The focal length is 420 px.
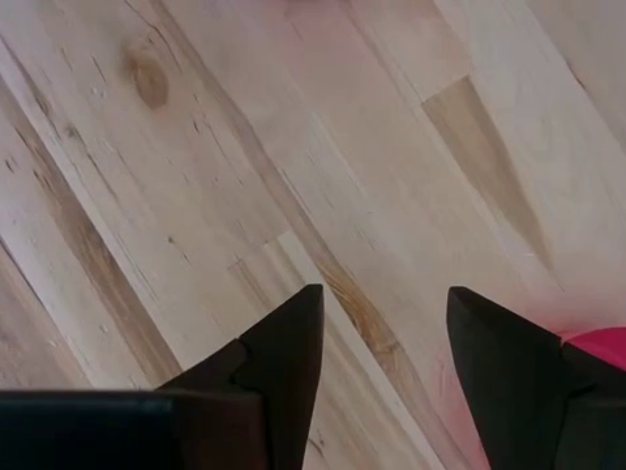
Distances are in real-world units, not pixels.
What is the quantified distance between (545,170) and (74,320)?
10.39 inches

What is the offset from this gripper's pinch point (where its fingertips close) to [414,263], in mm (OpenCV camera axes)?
(34, -5, 113)

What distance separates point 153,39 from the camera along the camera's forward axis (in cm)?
23.8

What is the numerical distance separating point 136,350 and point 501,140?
22.5cm

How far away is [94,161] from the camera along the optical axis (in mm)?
236

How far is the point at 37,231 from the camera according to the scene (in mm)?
236

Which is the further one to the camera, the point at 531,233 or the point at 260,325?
the point at 531,233

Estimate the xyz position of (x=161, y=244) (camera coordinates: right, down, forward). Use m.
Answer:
(-0.080, 0.005, 0.231)

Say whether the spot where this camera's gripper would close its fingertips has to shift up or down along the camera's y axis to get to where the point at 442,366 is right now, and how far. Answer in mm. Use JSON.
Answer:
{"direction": "down", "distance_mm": 49}

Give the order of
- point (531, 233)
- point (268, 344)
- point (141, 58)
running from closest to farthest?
point (268, 344)
point (531, 233)
point (141, 58)

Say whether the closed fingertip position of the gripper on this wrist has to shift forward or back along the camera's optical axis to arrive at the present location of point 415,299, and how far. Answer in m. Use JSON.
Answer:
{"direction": "forward", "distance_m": 0.112}

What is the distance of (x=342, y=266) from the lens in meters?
0.22

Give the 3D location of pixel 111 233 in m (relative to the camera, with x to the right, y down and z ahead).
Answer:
(-0.106, -0.001, 0.233)

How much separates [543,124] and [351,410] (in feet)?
0.61

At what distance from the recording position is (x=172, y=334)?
0.746 ft

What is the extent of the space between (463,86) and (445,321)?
0.419ft

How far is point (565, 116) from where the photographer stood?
22.0cm

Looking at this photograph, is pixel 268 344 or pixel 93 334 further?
pixel 93 334

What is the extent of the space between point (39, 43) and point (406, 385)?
0.27 metres

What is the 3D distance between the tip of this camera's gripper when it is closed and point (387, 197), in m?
0.12

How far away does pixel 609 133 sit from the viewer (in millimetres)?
218

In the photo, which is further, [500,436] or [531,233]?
[531,233]

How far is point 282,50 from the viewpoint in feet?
0.76

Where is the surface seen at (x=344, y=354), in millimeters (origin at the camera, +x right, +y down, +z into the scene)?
(17, 63, 221)

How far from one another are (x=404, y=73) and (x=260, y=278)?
0.14 meters

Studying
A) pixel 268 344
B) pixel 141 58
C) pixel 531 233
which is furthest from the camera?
pixel 141 58

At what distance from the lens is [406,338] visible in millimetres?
219
